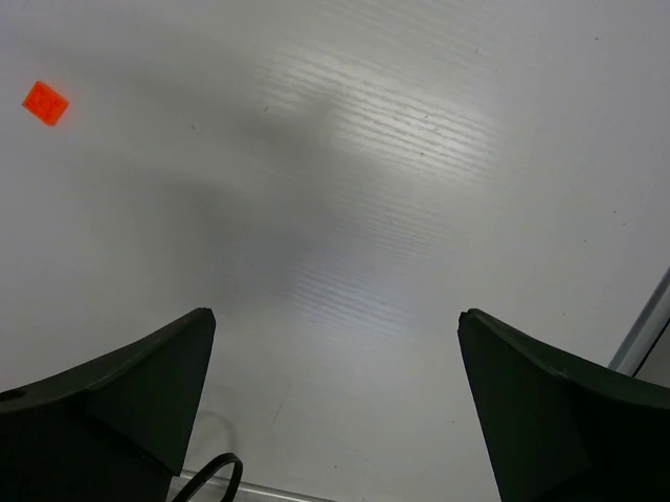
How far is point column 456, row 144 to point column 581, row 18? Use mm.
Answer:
Estimated: 90mm.
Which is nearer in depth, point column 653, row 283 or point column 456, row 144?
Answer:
Point column 456, row 144 is the nearer one.
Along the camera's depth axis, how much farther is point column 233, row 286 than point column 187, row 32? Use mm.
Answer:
Point column 233, row 286 is farther by 46mm.
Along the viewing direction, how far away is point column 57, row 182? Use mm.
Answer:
Approximately 228mm.
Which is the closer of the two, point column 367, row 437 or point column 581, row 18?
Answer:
The closer one is point column 581, row 18.
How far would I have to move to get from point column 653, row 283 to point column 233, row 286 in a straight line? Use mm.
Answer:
Roughly 275mm.
